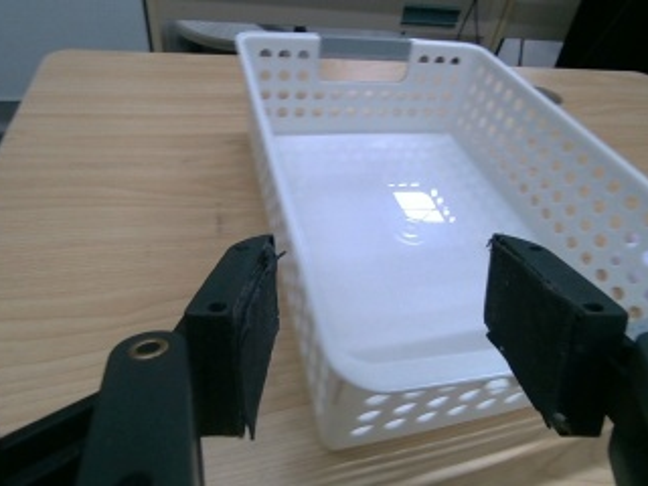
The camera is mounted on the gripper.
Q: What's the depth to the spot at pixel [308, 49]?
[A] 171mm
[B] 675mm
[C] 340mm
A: [C] 340mm
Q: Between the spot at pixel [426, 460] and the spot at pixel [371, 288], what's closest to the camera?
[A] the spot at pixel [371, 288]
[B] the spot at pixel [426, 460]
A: [B] the spot at pixel [426, 460]
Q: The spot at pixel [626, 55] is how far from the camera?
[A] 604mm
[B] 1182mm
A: [B] 1182mm
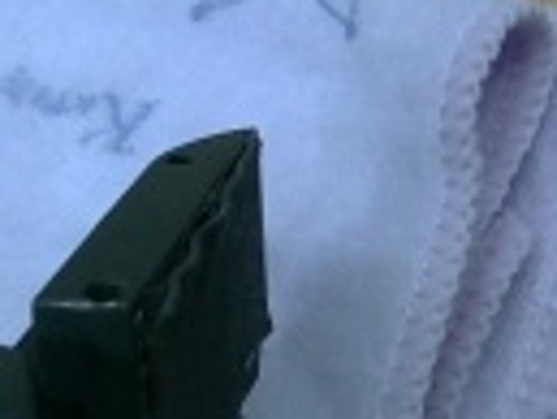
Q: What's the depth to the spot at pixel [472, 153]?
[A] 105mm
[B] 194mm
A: [A] 105mm
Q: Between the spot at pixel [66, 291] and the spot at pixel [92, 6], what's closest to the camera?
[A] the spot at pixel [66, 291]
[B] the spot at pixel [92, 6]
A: [A] the spot at pixel [66, 291]
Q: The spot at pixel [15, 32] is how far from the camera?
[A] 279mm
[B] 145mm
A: [B] 145mm
